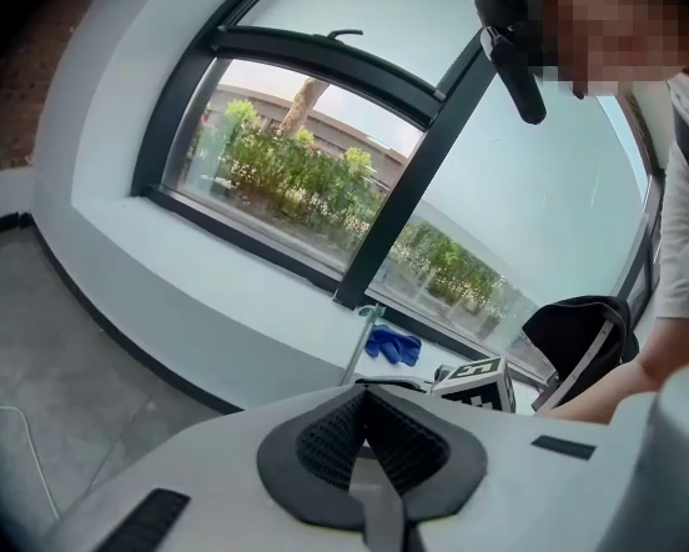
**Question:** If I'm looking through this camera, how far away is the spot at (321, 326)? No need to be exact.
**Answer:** 44 cm or so.

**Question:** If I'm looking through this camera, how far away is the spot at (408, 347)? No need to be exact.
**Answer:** 51 cm or so.

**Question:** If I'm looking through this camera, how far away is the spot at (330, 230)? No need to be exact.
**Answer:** 64 cm or so.

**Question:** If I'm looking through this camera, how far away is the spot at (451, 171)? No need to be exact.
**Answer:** 52 cm or so.

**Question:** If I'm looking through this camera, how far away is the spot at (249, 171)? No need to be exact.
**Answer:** 60 cm or so.

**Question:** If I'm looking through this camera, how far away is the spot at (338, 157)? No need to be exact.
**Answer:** 56 cm or so.

